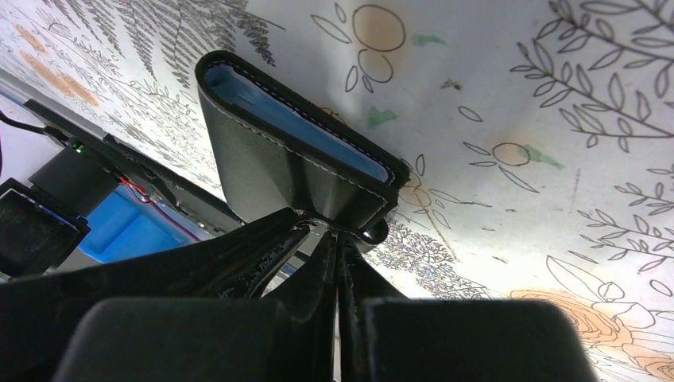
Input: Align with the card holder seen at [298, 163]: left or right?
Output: left
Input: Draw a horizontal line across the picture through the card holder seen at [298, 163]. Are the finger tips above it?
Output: no
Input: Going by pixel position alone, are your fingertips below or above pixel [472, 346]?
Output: above
